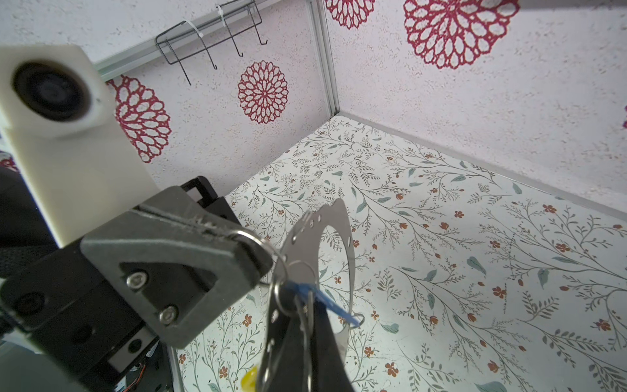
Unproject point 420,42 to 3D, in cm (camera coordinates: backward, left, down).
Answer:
(-49.8, -24.6, -31.4)

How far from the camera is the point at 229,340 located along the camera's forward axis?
396 mm

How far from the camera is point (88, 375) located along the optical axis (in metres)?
0.096

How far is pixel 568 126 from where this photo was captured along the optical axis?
0.386 meters

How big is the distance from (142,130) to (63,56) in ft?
1.812

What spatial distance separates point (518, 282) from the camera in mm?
342

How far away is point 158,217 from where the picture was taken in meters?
0.095

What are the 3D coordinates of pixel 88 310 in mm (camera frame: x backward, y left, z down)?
(-95, 97, 49)

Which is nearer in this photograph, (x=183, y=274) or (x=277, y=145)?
(x=183, y=274)

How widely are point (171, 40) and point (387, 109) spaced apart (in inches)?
22.60

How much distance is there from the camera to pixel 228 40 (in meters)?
0.558

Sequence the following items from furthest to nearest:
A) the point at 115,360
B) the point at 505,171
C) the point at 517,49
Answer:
the point at 505,171 > the point at 517,49 > the point at 115,360

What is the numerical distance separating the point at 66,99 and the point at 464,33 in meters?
0.580

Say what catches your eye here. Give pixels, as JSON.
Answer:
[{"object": "keyring", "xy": [334, 220]}]

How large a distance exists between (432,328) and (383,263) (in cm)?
11.5

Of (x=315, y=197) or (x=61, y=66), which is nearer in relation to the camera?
(x=61, y=66)

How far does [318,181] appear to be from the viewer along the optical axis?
0.606 metres

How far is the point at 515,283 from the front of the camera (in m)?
0.342
